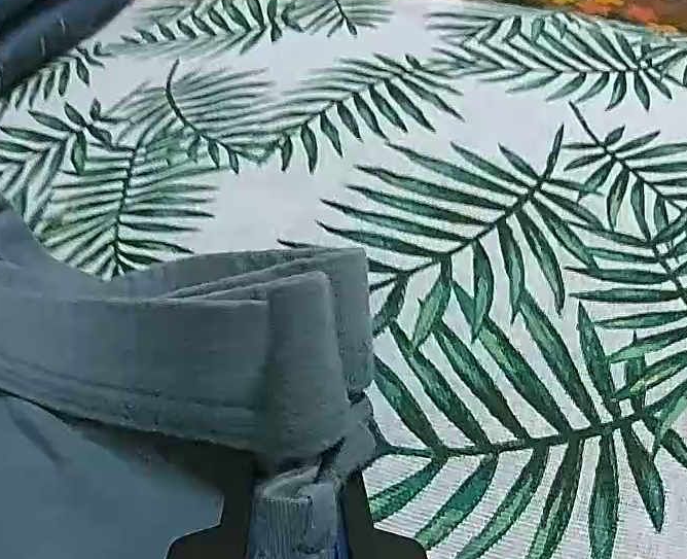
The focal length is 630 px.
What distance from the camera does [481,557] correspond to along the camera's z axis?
12.3cm

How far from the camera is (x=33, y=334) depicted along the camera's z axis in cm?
15.5

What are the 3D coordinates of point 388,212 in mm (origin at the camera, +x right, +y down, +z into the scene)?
(14, -21, 208)

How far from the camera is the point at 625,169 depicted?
0.706ft

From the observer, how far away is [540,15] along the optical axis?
32.3cm

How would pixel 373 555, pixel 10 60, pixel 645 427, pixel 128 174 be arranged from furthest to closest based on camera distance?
1. pixel 10 60
2. pixel 128 174
3. pixel 645 427
4. pixel 373 555

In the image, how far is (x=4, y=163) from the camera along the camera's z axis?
0.272 metres

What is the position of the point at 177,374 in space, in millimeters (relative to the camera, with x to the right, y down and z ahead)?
(-34, 19, 128)

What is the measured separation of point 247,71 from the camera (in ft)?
0.989

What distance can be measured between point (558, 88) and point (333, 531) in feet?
0.743

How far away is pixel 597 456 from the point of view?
0.448 ft

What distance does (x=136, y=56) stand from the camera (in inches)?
13.41

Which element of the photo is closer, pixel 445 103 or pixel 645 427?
pixel 645 427

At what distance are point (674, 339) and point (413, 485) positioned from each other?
0.082 m

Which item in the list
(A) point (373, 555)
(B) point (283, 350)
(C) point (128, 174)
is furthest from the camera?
(C) point (128, 174)

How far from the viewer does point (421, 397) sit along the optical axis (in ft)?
0.504

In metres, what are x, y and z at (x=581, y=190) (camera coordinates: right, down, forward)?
(0.080, -0.030, 0.207)

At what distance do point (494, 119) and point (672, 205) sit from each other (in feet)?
0.258

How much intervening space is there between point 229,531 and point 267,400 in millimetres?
31

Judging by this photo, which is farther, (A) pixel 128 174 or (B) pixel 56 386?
(A) pixel 128 174

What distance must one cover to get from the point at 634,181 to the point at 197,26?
27.0 centimetres
